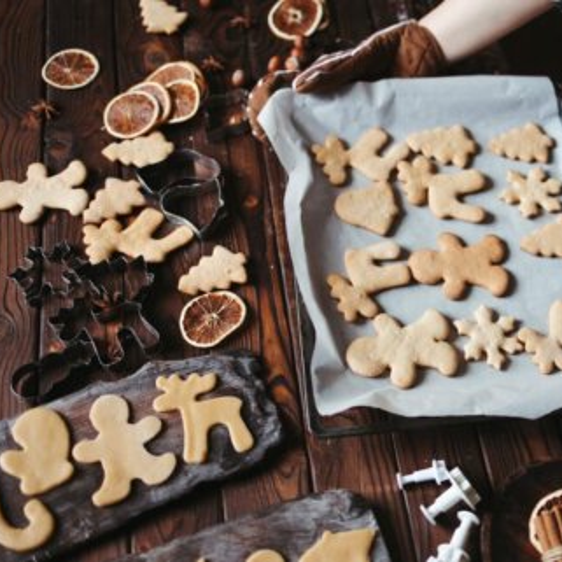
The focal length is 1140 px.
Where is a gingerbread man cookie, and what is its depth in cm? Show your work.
Pixel: (403, 349)
Edges: (345, 358), (454, 347)
Apparent size = sqrt((454 - 345)^2 + (358 - 347)^2) = 110 px
True size: about 10.7 cm
Depth = focal length * true size / apparent size = 1140 * 10.7 / 110 = 110.9 cm
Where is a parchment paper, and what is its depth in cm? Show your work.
Pixel: (424, 231)
Edges: (351, 88), (543, 414)
Apparent size = sqrt((543 - 351)^2 + (414 - 88)^2) = 378 px
True size: about 40.5 cm
Depth = focal length * true size / apparent size = 1140 * 40.5 / 378 = 122.1 cm
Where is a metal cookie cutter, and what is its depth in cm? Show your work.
Pixel: (186, 186)
Edges: (144, 167), (224, 217)
Apparent size = sqrt((224 - 144)^2 + (217 - 167)^2) = 94 px
True size: about 10.3 cm
Depth = focal length * true size / apparent size = 1140 * 10.3 / 94 = 124.9 cm
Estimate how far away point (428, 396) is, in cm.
109.7
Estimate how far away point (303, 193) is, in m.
1.22
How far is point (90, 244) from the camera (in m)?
1.18
